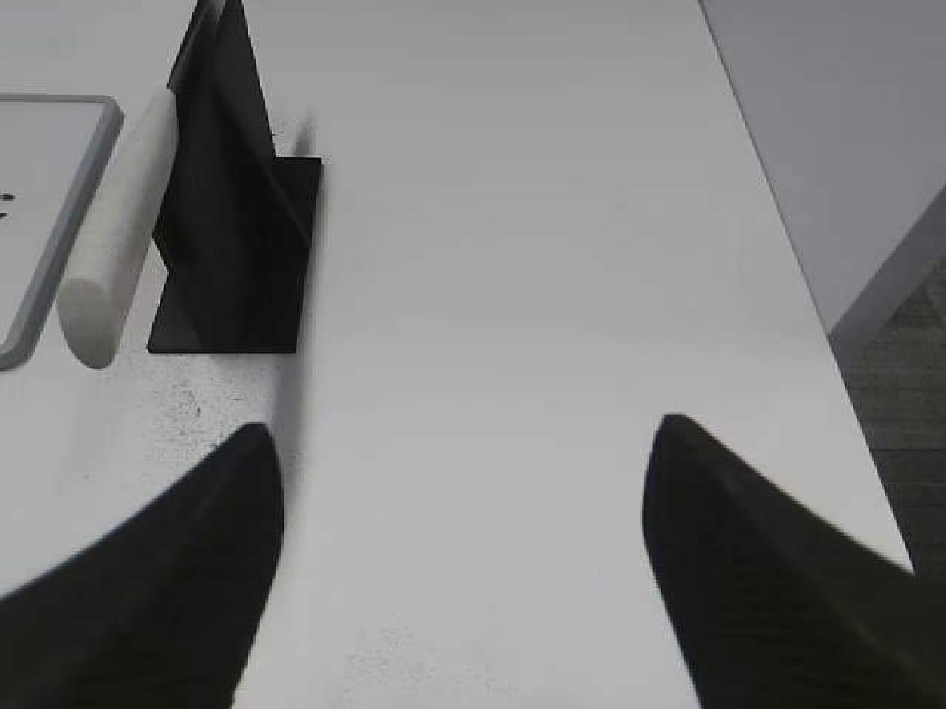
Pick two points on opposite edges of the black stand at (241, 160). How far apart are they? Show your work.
Actual span ≈ 17.5 cm
Opposite edges: (222, 352), (252, 50)
Span in the image = √((252 − 222)² + (352 − 50)²) = 303 px
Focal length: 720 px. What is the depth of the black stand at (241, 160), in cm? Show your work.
Depth = focal length × actual span ÷ span in the image = 720 × 17.5 ÷ 303 = 41.6 cm
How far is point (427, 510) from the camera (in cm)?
35.0
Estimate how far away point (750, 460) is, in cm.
37.3
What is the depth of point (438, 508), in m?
0.351
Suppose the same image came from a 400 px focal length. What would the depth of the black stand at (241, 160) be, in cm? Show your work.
Depth = focal length × actual span ÷ span in the image = 400 × 17.5 ÷ 303 = 23.1 cm
